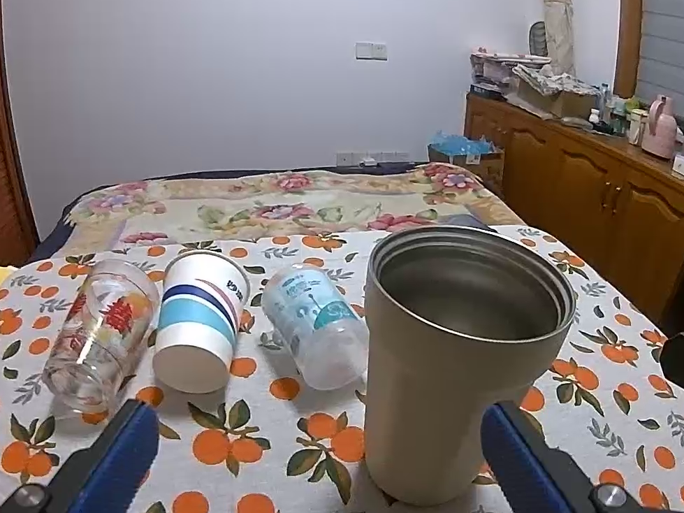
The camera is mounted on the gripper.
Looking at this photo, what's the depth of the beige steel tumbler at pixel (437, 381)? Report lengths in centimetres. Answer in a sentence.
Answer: The distance from the camera to the beige steel tumbler at pixel (437, 381) is 15.3 cm.
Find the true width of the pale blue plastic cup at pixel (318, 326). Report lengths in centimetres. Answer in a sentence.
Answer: To fit around the pale blue plastic cup at pixel (318, 326), the fingers should spread 5.1 cm.
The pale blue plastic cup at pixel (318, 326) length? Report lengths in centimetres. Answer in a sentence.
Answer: Based on the photo, the length of the pale blue plastic cup at pixel (318, 326) is estimated at 10.0 cm.
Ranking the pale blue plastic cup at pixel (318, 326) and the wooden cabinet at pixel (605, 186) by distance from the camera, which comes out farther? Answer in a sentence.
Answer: Between the pale blue plastic cup at pixel (318, 326) and the wooden cabinet at pixel (605, 186), the more distant from the lens is the wooden cabinet.
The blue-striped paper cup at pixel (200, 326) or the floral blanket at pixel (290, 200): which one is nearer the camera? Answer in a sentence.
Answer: Comparing the blue-striped paper cup at pixel (200, 326) with the floral blanket at pixel (290, 200), the nearer to the camera is the blue-striped paper cup.
